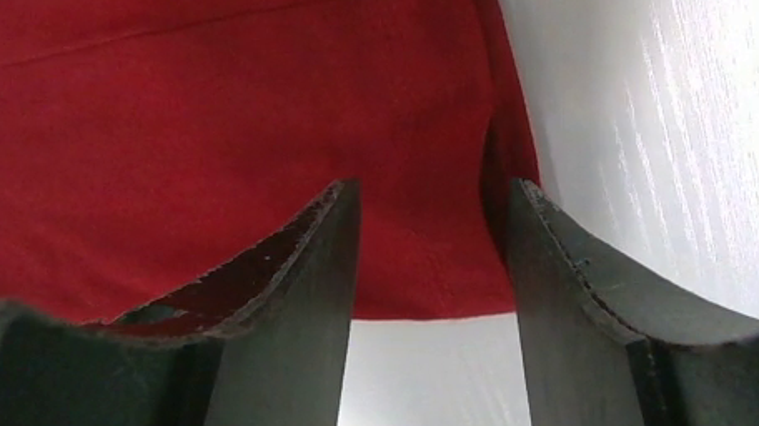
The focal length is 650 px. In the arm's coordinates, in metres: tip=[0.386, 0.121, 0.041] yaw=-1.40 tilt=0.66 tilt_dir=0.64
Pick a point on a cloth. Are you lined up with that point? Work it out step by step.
Cloth: at (198, 0)
Spot straight below the gripper: (452, 173)
Offset right in the image ≈ -0.069 m
Offset up in the image ≈ 0.040 m
Image right, in the arm's axes = (cos(yaw), sin(yaw)) = (cos(-1.40), sin(-1.40)) = (0.170, -0.985)
Image up, in the arm's axes = (-sin(yaw), cos(yaw)) = (0.985, 0.170)
Move = offset right × image right + offset up × image up = -0.069 × (0.170, -0.985) + 0.040 × (0.985, 0.170) = (0.028, 0.075) m
Target = tip + move = (0.386, 0.121) + (0.028, 0.075) = (0.414, 0.196) m
Distance to move = √(0.028² + 0.075²) = 0.080 m
Lined up (within 0.02 m)? 0.080 ≥ 0.02, so no
